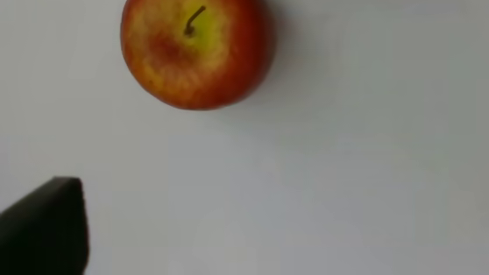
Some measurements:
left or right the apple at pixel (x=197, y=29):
left
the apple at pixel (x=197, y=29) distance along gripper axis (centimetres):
14.3
